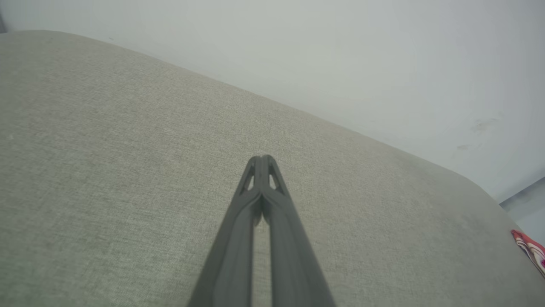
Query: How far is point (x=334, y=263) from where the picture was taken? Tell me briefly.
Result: Estimated at 7.6 in.
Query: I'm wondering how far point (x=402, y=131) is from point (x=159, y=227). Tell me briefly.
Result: Around 28.7 in.
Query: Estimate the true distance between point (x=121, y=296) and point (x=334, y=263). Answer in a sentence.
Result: It comes to 6.6 in.
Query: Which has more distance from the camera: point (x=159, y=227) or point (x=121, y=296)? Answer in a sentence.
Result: Point (x=159, y=227) is the more distant one.
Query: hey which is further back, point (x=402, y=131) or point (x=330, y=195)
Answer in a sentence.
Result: Point (x=402, y=131) is deeper.
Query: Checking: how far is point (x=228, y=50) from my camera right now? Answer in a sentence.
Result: The depth is 20.7 in.
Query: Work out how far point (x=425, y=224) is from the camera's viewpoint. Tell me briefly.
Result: 11.1 in or so.
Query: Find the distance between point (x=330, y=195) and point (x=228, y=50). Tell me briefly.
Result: Best guess: 17.4 in.
